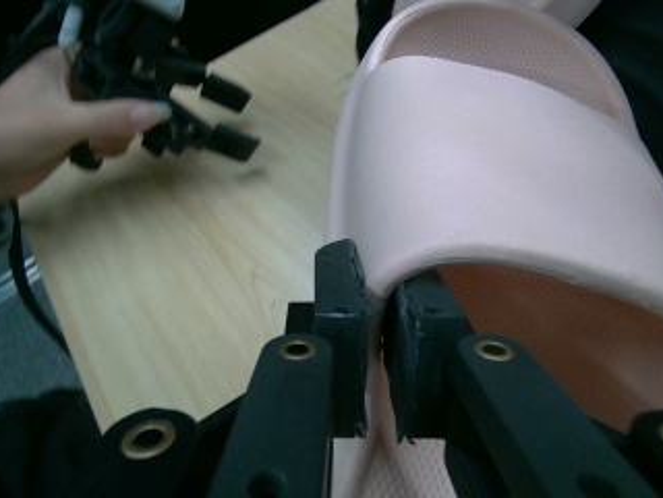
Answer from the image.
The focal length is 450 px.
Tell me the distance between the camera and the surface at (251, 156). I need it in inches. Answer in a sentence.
From where the picture was taken, the surface at (251, 156) is about 15.3 inches away.
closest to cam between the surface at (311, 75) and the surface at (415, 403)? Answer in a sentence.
Between the surface at (311, 75) and the surface at (415, 403), the one more in the foreground is the surface at (415, 403).
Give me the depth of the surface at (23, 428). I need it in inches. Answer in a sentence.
Judging by eye, the surface at (23, 428) is 12.4 inches from the camera.
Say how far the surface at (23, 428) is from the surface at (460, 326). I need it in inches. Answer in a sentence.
The segment joining the surface at (23, 428) and the surface at (460, 326) has a length of 14.2 inches.
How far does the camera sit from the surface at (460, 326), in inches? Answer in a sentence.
In this image, the depth of the surface at (460, 326) is roughly 2.9 inches.
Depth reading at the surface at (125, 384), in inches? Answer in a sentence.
Measured from the camera, the surface at (125, 384) is 11.0 inches away.
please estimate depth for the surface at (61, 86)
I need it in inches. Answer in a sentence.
The surface at (61, 86) is at a depth of 11.9 inches.
